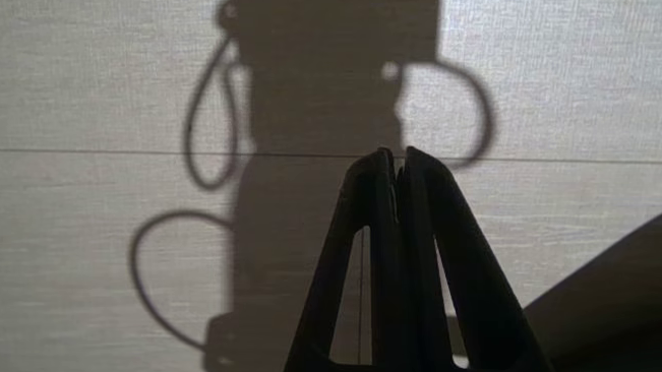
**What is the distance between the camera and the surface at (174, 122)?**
44.8 cm

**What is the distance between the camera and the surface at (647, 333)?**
49.5 cm

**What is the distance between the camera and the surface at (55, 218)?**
48.0 cm

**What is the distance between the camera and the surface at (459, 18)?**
41.6 cm

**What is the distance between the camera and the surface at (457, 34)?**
42.0 cm

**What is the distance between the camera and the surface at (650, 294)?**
48.3 cm

